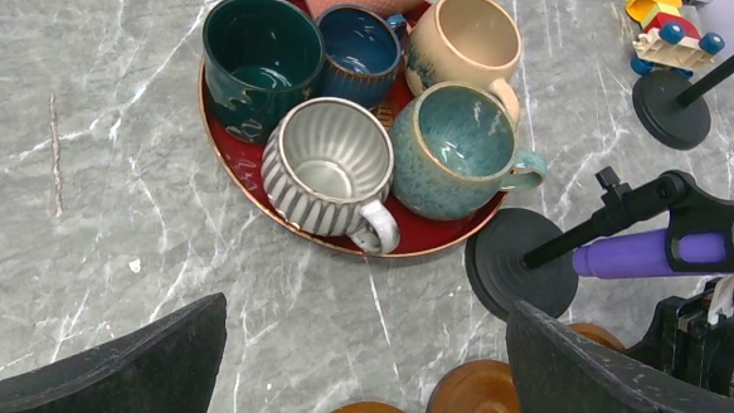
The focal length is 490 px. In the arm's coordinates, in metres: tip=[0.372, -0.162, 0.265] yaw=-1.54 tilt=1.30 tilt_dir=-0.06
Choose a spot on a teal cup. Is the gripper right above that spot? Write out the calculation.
Teal cup: pixel (265, 47)
Spot straight below the gripper: (274, 399)
Error right in the picture ≈ -0.044 m
Error up in the picture ≈ 0.276 m
Picture right, in the arm's axes = (cos(yaw), sin(yaw)) = (cos(-1.54), sin(-1.54)) = (0.031, -1.000)
Picture up, in the arm's axes = (-sin(yaw), cos(yaw)) = (1.000, 0.031)
Move = error right · picture right + error up · picture up = -0.044 · (0.031, -1.000) + 0.276 · (1.000, 0.031) = (0.275, 0.053) m
New position = tip + move = (0.372, -0.162) + (0.275, 0.053) = (0.647, -0.109) m
Length of the move = √(0.275² + 0.053²) = 0.280 m
Lined up (within 0.02 m)? 0.280 ≥ 0.02, so no
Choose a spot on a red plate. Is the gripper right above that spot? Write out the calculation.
Red plate: pixel (424, 236)
Spot straight below the gripper: (274, 399)
Error right in the picture ≈ 0.116 m
Error up in the picture ≈ 0.145 m
Picture right, in the arm's axes = (cos(yaw), sin(yaw)) = (cos(-1.54), sin(-1.54)) = (0.031, -1.000)
Picture up, in the arm's axes = (-sin(yaw), cos(yaw)) = (1.000, 0.031)
Move = error right · picture right + error up · picture up = 0.116 · (0.031, -1.000) + 0.145 · (1.000, 0.031) = (0.149, -0.112) m
New position = tip + move = (0.372, -0.162) + (0.149, -0.112) = (0.521, -0.274) m
Length of the move = √(0.149² + (-0.112)²) = 0.186 m
Lined up (within 0.02 m)? 0.186 ≥ 0.02, so no
